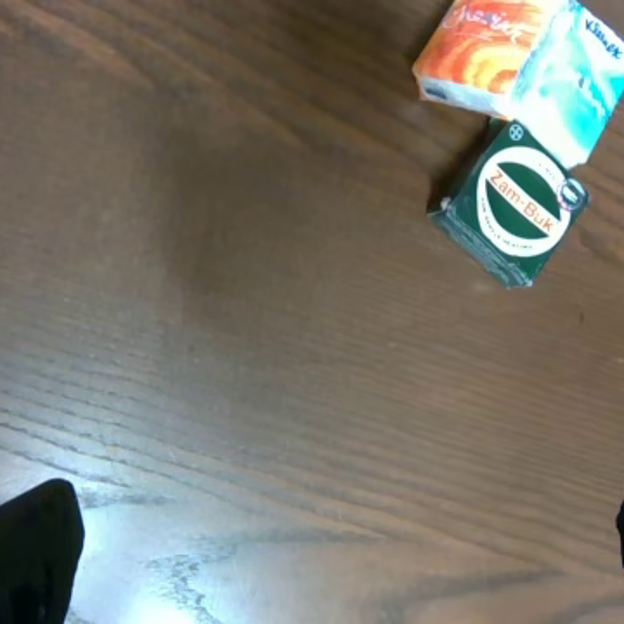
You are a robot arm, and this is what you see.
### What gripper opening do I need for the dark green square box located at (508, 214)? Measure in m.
My estimate is 0.060 m.

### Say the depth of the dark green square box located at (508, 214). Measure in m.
It's 0.284 m away.

